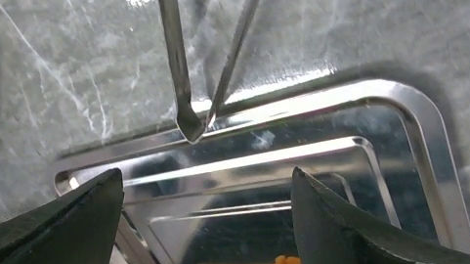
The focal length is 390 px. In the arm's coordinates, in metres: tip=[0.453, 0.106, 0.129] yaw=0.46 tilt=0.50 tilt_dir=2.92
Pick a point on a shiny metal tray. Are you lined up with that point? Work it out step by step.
Shiny metal tray: pixel (205, 226)
Going straight down, the gripper lands at: (283, 71)
Offset right in the picture ~ -0.056 m
Offset up in the picture ~ -0.158 m
Picture right, in the arm's axes = (cos(yaw), sin(yaw)) = (cos(0.46), sin(0.46)) = (0.896, 0.444)
Picture up, in the arm's axes = (-sin(yaw), cos(yaw)) = (-0.444, 0.896)
Move = offset right * picture right + offset up * picture up = -0.056 * (0.896, 0.444) + (-0.158) * (-0.444, 0.896) = (0.020, -0.166) m
New position = tip + move = (0.453, 0.106) + (0.020, -0.166) = (0.473, -0.060) m
Length of the move = sqrt(0.020**2 + (-0.166)**2) = 0.167 m
Lined up (within 0.02 m)? 0.167 >= 0.02, so no
